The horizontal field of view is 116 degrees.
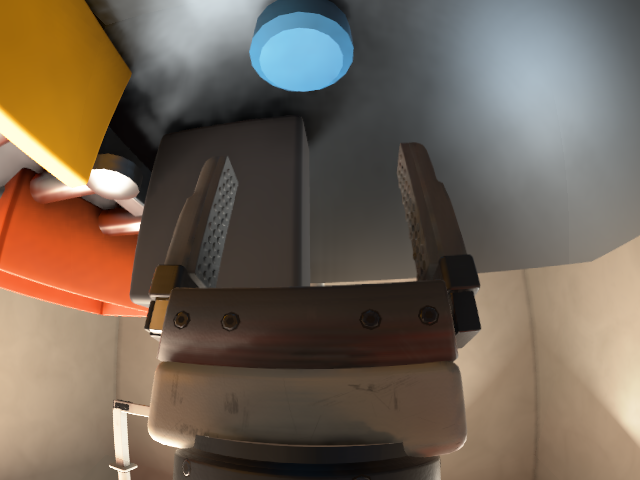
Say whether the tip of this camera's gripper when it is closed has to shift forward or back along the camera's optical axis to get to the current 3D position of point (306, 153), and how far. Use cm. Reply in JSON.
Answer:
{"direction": "forward", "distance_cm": 11.0}

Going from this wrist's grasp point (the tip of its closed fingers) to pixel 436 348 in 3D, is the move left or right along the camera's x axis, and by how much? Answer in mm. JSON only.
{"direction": "right", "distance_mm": 27}

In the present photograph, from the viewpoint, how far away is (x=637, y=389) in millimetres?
1010

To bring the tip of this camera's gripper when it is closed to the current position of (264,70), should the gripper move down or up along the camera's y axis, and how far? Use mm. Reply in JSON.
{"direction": "up", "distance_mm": 59}

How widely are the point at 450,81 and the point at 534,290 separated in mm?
2885

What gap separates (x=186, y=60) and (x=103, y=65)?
5.4 centimetres

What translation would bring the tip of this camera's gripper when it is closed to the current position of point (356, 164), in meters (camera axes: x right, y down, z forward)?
(0.037, -0.039, 0.163)

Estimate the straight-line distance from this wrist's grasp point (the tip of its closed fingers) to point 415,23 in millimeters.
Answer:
111

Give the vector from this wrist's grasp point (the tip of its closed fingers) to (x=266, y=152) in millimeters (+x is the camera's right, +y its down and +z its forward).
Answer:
(-34, -28, 83)

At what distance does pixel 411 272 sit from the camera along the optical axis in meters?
0.679

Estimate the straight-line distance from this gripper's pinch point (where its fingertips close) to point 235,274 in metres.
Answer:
0.089

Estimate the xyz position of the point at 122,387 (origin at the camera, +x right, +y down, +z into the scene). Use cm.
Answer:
(-195.7, 146.1, 248.3)

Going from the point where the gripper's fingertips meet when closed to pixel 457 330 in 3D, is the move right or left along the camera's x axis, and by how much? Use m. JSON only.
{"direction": "right", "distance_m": 0.037}

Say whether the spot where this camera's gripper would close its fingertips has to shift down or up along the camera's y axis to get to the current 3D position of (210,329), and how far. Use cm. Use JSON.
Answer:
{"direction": "down", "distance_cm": 5.2}

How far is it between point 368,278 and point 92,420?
9.799ft

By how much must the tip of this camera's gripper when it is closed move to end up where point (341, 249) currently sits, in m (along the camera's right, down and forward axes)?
(0.038, 0.047, 0.394)

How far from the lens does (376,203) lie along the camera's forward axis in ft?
1.201

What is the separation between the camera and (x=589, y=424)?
1.365m

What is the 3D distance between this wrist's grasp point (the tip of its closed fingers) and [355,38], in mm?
96

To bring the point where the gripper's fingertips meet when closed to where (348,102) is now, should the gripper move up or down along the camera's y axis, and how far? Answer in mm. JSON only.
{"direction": "up", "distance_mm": 67}
